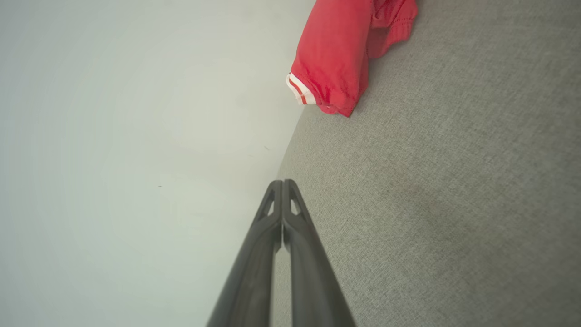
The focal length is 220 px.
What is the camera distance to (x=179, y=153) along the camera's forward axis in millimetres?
569

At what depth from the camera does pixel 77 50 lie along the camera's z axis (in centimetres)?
42.3

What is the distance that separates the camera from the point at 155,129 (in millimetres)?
533

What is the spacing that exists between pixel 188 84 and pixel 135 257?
0.565 meters

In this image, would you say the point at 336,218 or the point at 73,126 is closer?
the point at 336,218

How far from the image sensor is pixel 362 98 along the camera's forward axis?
237mm

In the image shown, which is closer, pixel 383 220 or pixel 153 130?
pixel 383 220

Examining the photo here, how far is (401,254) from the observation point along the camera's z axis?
0.154 metres

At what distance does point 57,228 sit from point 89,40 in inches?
20.45

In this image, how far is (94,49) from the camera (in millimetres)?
431

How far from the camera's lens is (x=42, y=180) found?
20.76 inches

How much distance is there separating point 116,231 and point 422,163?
0.792m

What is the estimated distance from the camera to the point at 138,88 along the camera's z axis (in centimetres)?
48.6

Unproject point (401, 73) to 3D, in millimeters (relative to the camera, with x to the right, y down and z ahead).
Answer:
(97, -95, 194)

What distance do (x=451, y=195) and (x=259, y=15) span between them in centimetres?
51.4

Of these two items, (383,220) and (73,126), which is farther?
(73,126)

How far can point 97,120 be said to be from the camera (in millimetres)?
495

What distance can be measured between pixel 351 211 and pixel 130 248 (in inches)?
29.23

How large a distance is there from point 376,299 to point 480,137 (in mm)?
128

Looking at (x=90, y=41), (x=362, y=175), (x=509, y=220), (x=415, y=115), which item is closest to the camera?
(x=509, y=220)

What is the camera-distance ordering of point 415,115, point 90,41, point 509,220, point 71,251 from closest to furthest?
point 509,220
point 415,115
point 90,41
point 71,251

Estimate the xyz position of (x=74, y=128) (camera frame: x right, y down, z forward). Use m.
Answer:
(-0.497, -0.120, 0.490)

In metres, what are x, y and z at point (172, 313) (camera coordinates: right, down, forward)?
(-0.452, 0.508, 0.831)
